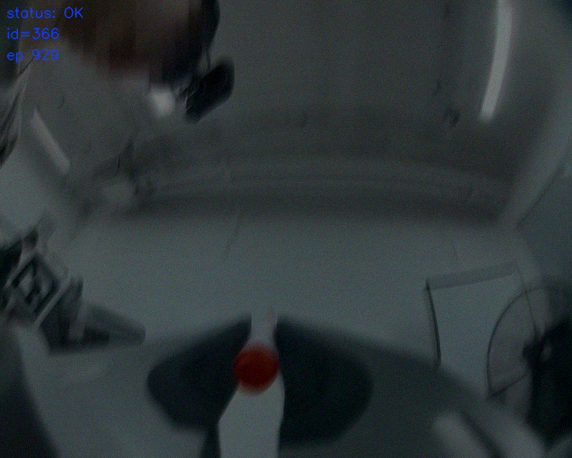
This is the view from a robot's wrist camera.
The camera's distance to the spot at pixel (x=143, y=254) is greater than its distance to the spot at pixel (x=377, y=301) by 0.46 m.
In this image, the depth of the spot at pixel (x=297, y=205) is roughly 2.03 m.
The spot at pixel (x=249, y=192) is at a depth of 2.25 m.
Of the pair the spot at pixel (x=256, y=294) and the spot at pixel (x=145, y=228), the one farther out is the spot at pixel (x=145, y=228).
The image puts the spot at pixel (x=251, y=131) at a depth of 2.10 m.
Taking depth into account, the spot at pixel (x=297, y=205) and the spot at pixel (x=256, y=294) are 1.17 m apart.
